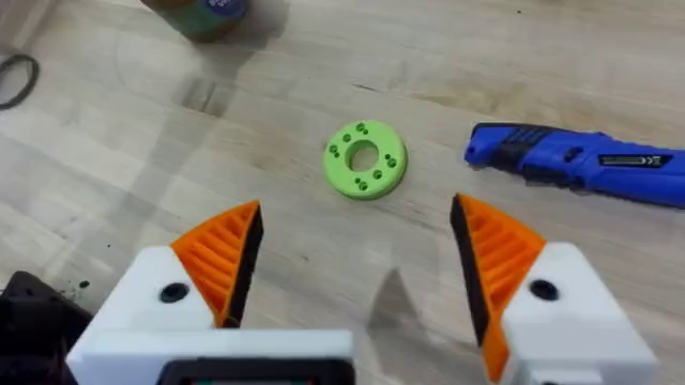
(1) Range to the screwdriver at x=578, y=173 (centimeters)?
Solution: about 33.6cm
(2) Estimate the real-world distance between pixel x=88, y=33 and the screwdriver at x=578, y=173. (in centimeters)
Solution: about 76.0cm
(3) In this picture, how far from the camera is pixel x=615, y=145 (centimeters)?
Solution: about 32.8cm
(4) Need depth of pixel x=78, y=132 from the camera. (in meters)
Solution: about 0.592m
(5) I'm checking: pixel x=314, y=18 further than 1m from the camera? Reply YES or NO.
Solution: NO
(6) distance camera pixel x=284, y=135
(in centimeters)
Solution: about 48.2cm
